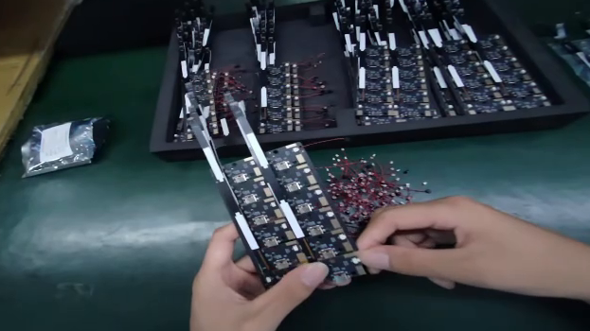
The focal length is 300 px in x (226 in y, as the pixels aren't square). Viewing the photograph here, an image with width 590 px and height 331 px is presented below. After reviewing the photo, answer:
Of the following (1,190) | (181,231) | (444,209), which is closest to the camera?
(444,209)

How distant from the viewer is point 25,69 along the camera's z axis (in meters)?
0.416

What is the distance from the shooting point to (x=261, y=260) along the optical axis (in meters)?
0.234

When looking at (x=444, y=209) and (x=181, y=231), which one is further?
(x=181, y=231)

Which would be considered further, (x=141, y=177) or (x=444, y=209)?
(x=141, y=177)

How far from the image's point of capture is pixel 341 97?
34.1 cm

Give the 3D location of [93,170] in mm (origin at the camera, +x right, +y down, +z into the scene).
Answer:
(-253, 9, 351)

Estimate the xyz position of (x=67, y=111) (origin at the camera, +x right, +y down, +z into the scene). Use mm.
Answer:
(-342, -108, 406)

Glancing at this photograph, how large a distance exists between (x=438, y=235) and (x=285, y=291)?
0.414ft

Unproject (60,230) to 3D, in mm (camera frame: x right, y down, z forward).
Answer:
(-267, 97, 324)

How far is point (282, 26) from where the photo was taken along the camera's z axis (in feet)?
1.313

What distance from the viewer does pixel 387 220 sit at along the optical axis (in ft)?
0.731

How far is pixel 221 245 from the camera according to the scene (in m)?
0.234

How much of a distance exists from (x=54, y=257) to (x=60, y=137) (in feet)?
0.614

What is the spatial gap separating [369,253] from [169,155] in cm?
23.8

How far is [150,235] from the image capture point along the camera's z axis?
31.2 centimetres

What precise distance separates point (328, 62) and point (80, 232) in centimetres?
39.5

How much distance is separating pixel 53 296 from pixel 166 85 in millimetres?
325

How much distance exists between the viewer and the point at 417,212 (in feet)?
0.709

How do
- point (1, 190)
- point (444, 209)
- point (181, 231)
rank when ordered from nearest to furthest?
point (444, 209) → point (181, 231) → point (1, 190)

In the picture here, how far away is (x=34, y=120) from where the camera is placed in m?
0.397

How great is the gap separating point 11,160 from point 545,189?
2.048 ft
